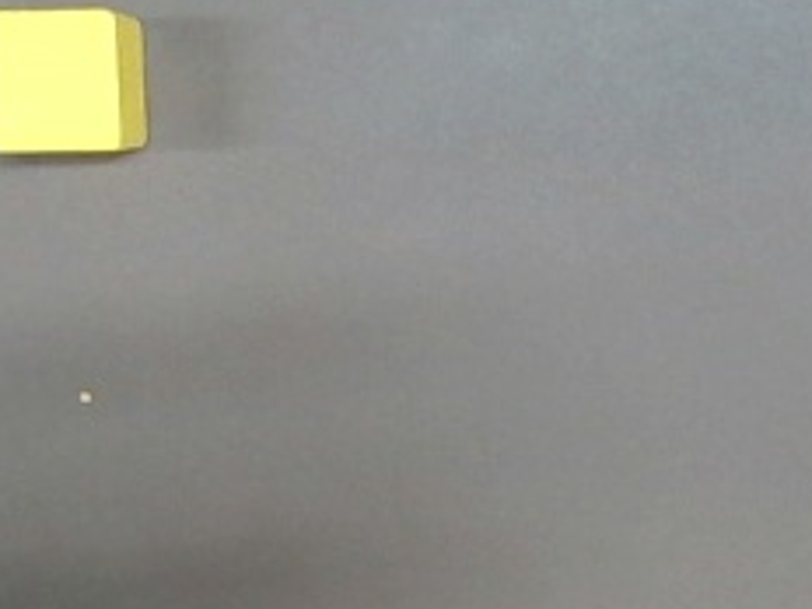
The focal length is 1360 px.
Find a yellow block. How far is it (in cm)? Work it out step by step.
Location: (61, 71)
Opposite edges: (63, 12), (63, 152)
Size in the image = 152 - 12 = 140 px
Actual size ≈ 4.9 cm
Depth = focal length * actual size / size in the image = 1360 * 4.9 / 140 = 47.6 cm
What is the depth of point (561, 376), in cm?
56.0
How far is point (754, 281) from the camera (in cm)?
55.0
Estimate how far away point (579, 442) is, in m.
0.567
